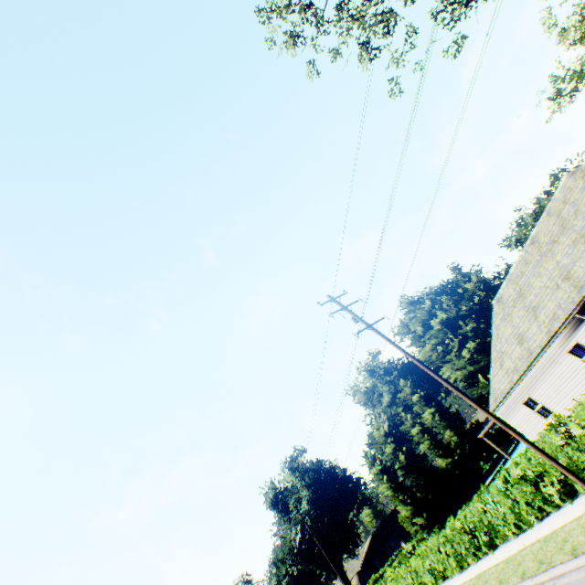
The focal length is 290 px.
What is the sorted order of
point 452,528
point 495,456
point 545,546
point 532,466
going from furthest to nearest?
point 495,456
point 452,528
point 532,466
point 545,546

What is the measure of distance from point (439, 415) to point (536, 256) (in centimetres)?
3584

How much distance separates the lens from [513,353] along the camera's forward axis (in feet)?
65.6

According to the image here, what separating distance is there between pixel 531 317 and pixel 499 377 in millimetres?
5045

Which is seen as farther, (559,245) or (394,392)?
(394,392)

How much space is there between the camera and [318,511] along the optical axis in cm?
4669

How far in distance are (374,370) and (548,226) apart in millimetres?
45102

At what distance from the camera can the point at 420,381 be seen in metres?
63.6

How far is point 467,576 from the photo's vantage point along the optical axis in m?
14.4

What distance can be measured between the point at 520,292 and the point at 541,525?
14.5m

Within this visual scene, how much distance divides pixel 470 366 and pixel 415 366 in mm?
17970

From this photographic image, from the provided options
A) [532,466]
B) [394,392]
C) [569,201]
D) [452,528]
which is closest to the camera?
[532,466]

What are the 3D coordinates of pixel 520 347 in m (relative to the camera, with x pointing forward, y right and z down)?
(19.34, 15.08, 3.66)

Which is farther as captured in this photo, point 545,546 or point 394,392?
point 394,392

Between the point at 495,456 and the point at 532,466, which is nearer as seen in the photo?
the point at 532,466

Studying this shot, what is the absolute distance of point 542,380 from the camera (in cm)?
1817

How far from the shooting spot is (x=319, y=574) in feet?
150

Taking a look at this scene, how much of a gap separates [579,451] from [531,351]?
10317 millimetres

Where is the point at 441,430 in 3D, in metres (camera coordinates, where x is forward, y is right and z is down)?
(48.16, 24.60, 22.65)

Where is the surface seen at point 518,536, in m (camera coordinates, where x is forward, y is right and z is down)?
(12.26, 9.48, 10.21)

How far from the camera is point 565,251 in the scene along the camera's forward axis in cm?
1691

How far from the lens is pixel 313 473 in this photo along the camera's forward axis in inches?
2072

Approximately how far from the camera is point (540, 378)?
18.2 metres
